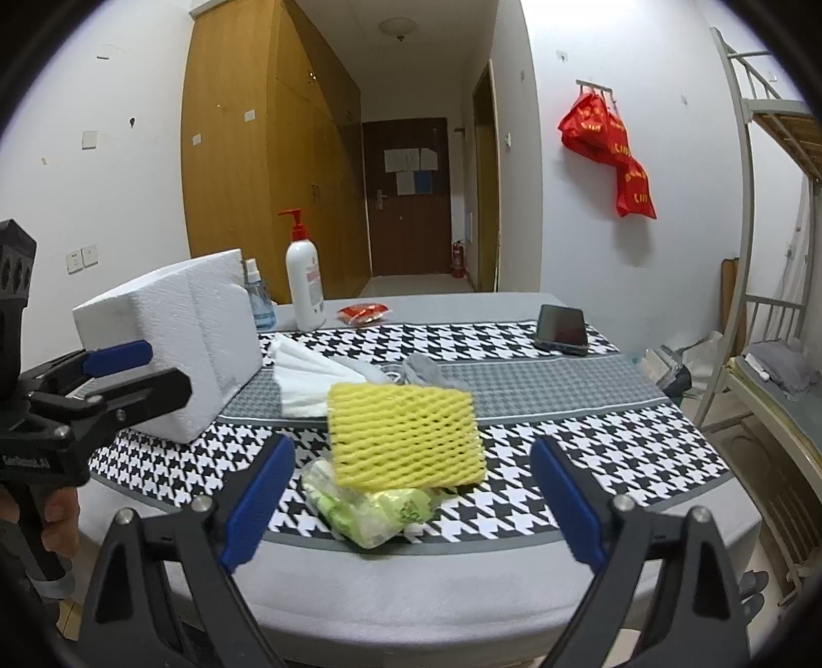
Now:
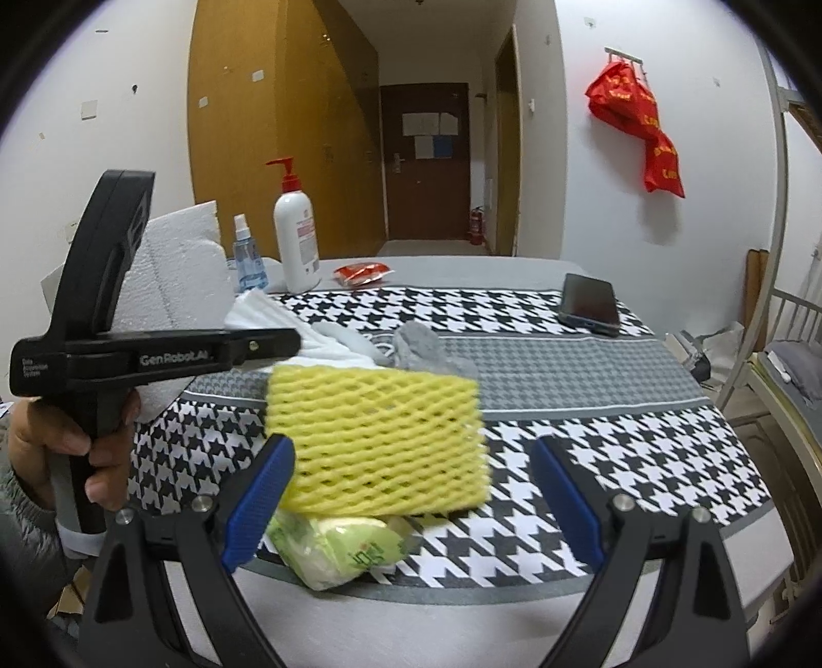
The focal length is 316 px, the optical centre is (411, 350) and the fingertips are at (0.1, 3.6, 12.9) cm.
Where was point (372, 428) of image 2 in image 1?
[404, 425]
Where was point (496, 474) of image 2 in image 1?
[490, 462]
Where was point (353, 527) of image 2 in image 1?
[396, 493]
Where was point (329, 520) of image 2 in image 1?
[376, 492]
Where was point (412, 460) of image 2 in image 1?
[431, 447]
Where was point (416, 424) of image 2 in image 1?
[432, 423]
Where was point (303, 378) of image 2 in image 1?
[356, 391]
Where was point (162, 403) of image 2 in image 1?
[199, 426]
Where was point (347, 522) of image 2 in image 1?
[390, 491]
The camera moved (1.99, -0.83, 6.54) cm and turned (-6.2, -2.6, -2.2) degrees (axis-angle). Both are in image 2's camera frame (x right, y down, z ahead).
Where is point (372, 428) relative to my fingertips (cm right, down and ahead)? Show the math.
Match in image 1: (404, 425)
Lens distortion: small
Corrected for the turn = (404, 425) rotated by (6.2, 2.6, 2.2) degrees = (416, 390)
Disparity in x = 416 - 372 = 44 px
Pixels from centre = 416 - 411 = 5 px
Depth = (focal length * move right - pixels from centre * move ahead) / disparity = (316 * 1.99 - 5 * 6.54) / 44 = (628.84 - 32.7) / 44 = 596.14 / 44 = 13.5 cm
Right of the camera = (x - centre x) * depth / focal length = (372 - 411) * 13.5 / 316 = -1.7 cm
Down from the camera = (y - centre y) * depth / focal length = (428 - 350) * 13.5 / 316 = 3.3 cm
Offset = (right, down, depth) - fingertips = (-1.7, 3.3, 13.5) - (0.1, 3.6, 12.9) = (-1.8, -0.3, 0.6) cm
Between the fingers? maybe
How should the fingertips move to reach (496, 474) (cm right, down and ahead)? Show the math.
Match in image 1: (490, 462)
Lens distortion: small
Corrected for the turn = (490, 462) rotated by (6.2, 2.6, 2.2) degrees = (499, 429)
Disparity in y = 429 - 474 = -45 px
Pixels from centre = 429 - 350 = 79 px
Depth = (focal length * move down - pixels from centre * move ahead) / disparity = (316 * (-0.83) - 79 * 6.54) / (-45) = (-262.28 - 516.66) / (-45) = -778.94 / (-45) = 17.3 cm
Right of the camera ≈ 5.0 cm
Down from the camera ≈ 7.4 cm
Offset = (right, down, depth) - fingertips = (5.0, 7.4, 17.3) - (0.1, 3.6, 12.9) = (4.9, 3.8, 4.4) cm
Between the fingers? no
